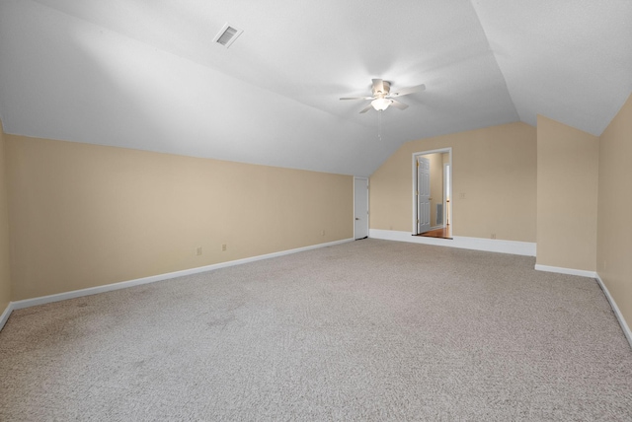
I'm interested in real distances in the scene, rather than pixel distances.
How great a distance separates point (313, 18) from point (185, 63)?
160 cm

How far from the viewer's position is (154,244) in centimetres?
383

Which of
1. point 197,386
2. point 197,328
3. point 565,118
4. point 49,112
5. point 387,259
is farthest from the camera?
point 387,259

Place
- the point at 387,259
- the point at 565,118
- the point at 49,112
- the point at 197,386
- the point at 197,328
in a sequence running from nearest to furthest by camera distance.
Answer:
the point at 197,386 → the point at 197,328 → the point at 49,112 → the point at 565,118 → the point at 387,259

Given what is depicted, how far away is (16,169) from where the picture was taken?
288 cm

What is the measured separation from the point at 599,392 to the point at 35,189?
5269 millimetres

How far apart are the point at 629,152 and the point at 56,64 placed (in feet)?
17.2

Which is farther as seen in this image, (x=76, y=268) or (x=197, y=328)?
(x=76, y=268)

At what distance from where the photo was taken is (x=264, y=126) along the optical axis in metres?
4.27

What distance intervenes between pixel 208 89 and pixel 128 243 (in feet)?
7.76

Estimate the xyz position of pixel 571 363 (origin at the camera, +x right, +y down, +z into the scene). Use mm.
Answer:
(1776, 1061, 1801)

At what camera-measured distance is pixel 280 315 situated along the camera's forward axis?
264 centimetres

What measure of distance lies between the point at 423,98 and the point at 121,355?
4696 mm

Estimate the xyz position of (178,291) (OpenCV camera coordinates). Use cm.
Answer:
(-180, 105, 339)

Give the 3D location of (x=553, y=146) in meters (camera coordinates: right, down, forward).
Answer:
(3.63, -0.99, 3.96)

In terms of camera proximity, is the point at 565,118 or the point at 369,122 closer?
the point at 565,118

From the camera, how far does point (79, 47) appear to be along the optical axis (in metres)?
2.40

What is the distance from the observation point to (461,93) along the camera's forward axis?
3.81m

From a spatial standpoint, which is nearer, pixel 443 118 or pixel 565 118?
pixel 565 118

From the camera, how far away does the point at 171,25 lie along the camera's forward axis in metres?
2.28

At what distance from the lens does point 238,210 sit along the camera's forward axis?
480cm

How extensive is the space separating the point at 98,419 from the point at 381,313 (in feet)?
7.34

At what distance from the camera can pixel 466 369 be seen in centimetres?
175
